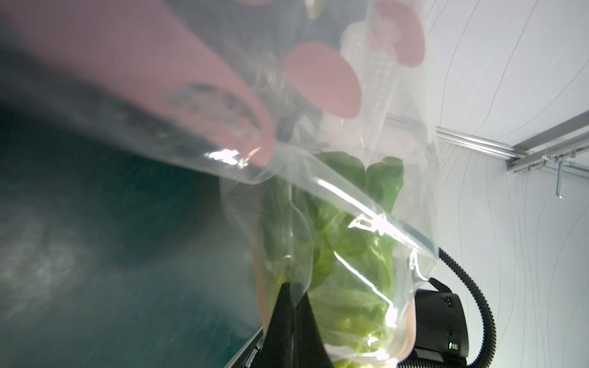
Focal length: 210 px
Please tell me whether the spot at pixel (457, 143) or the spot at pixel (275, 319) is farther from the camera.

the spot at pixel (457, 143)

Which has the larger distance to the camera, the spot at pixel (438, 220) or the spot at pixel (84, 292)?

the spot at pixel (438, 220)

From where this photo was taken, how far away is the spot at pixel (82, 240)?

around 3.4 inches

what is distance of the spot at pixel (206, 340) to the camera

around 9.4 inches

